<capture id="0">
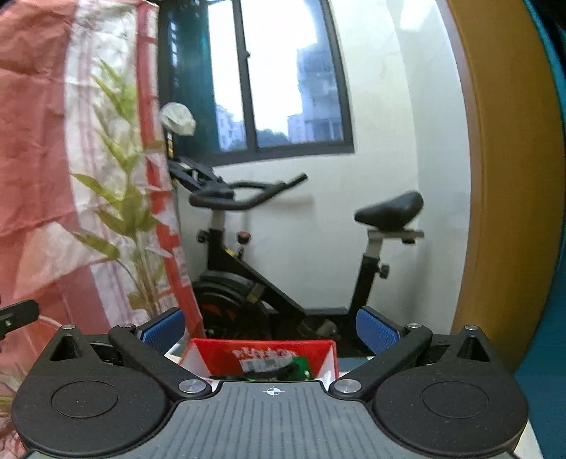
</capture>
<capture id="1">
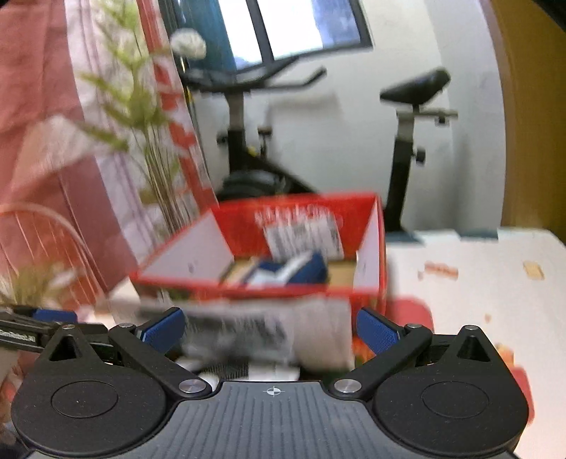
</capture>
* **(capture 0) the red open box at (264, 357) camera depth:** 52 centimetres
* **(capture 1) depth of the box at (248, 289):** 24 centimetres
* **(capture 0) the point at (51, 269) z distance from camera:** 42 centimetres
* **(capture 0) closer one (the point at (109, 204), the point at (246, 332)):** the point at (109, 204)
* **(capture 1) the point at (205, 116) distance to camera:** 117 centimetres
